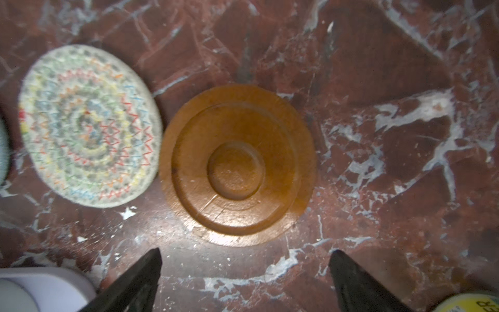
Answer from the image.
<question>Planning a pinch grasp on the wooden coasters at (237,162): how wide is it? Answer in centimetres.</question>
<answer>The wooden coasters at (237,162): about 10.8 cm.</answer>
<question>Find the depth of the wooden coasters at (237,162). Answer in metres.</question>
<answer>Maybe 0.125 m.</answer>
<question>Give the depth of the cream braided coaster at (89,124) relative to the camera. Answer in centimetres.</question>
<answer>Depth: 12.4 cm.</answer>
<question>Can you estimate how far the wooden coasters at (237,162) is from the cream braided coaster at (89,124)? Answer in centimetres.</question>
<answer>Estimated: 10.7 cm.</answer>
